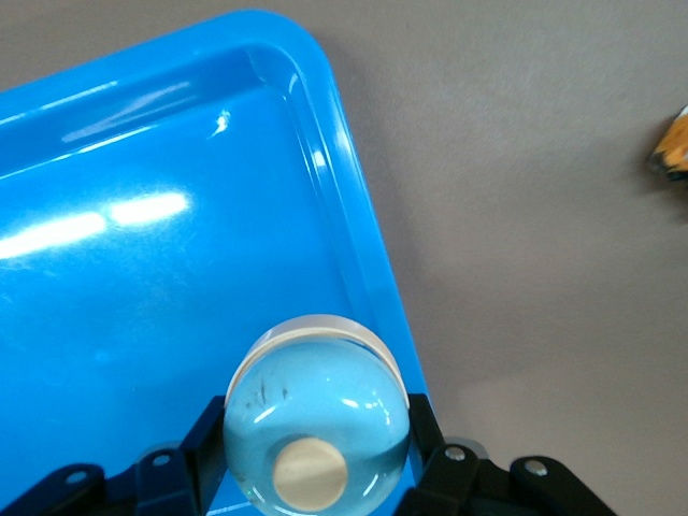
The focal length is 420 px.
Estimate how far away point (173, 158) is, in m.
0.21
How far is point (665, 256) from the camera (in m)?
0.21
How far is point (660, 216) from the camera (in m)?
0.21
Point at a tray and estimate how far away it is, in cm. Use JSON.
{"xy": [129, 269], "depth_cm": 22.2}
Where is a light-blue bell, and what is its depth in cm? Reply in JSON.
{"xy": [317, 425], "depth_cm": 10.9}
